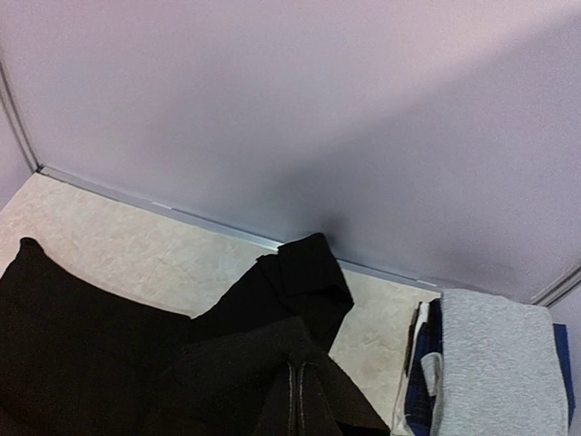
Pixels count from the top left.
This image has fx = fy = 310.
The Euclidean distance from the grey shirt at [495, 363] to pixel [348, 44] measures 406 mm.
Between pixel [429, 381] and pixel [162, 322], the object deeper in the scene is pixel [162, 322].
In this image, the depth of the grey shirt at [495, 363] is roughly 296 mm.
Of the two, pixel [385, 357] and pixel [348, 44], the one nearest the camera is pixel [348, 44].
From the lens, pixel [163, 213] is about 536 mm away.
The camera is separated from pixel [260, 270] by 486 mm.
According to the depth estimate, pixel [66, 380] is 311 mm from the camera.
